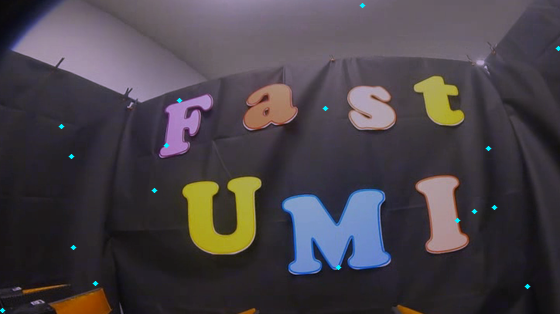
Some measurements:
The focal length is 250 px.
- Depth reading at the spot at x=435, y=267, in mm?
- I'd say 614 millimeters.
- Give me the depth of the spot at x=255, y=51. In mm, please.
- Roughly 2341 millimeters from the viewpoint.
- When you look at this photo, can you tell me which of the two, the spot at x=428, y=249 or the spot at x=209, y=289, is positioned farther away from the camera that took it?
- The spot at x=209, y=289 sits farther back.
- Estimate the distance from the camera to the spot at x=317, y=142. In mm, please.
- I'd say 918 millimeters.
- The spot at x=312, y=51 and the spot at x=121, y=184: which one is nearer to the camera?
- The nearer one is the spot at x=121, y=184.
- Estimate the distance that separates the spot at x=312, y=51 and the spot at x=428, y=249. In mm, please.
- Around 2242 millimeters, point to point.
